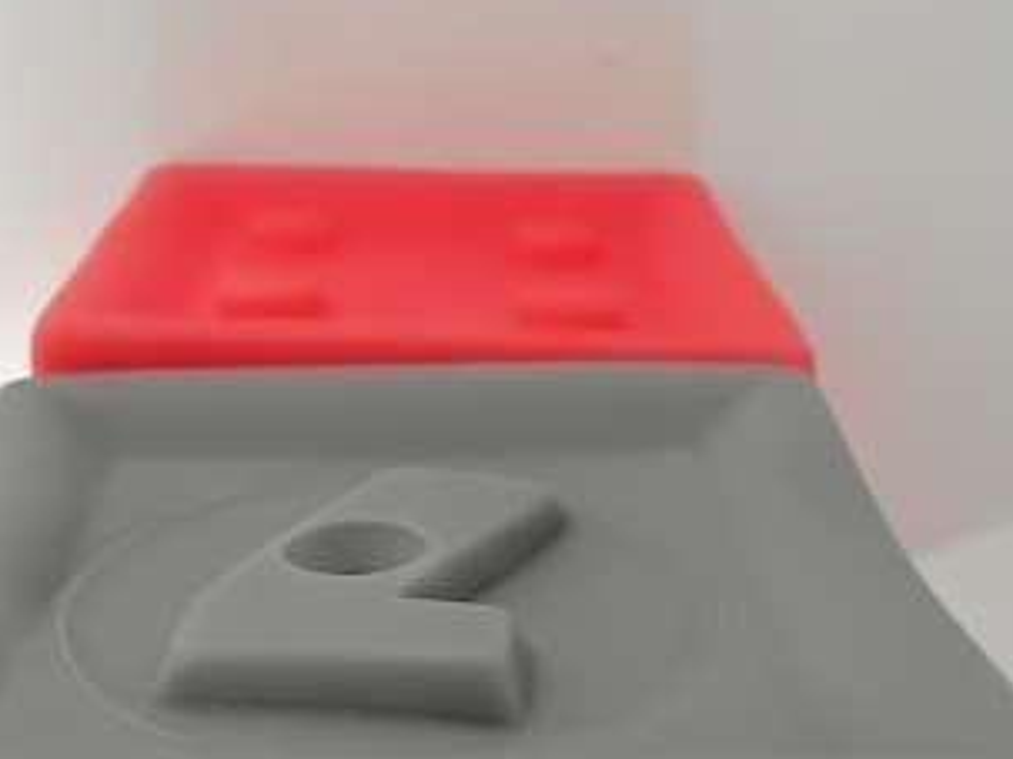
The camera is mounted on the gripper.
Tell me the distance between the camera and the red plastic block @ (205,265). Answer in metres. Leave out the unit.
0.137
